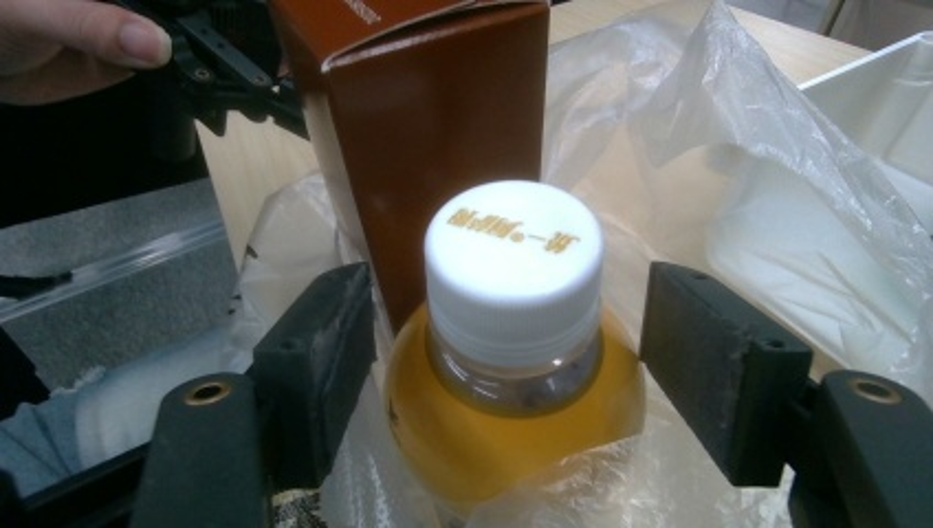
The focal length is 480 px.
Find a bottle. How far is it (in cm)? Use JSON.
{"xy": [516, 381], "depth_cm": 8.3}
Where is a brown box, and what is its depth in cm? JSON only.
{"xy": [419, 71], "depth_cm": 8.9}
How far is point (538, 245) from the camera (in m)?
0.076
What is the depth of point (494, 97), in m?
0.101
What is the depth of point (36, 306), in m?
1.141
